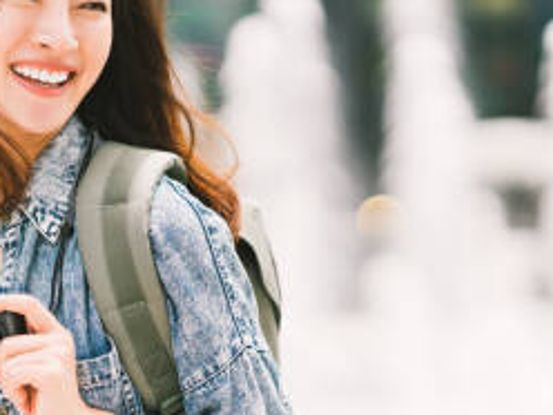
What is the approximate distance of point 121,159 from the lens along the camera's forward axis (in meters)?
1.47

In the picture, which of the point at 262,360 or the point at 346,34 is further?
the point at 346,34

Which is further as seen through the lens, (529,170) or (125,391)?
(529,170)

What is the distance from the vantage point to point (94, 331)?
4.73 ft

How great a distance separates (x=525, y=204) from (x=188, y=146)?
15190mm

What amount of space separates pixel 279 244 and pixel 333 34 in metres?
4.45

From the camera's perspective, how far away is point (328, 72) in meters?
18.1

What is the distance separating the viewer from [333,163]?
1766 cm

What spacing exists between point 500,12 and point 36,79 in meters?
16.9

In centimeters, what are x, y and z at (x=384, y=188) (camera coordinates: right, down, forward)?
(123, -21, 1742)

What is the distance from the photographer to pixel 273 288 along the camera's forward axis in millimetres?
1527

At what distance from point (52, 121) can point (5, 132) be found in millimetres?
65

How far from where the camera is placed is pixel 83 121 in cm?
160

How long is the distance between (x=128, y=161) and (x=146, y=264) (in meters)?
0.12

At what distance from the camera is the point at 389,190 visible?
17378mm

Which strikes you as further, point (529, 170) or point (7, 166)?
point (529, 170)

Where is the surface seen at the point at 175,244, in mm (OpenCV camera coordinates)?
(-93, 34, 1397)

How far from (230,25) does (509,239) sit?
13.6ft

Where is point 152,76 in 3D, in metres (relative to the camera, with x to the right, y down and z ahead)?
(-0.13, -0.14, 1.62)

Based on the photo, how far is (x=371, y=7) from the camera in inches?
712

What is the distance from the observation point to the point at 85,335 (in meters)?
1.44
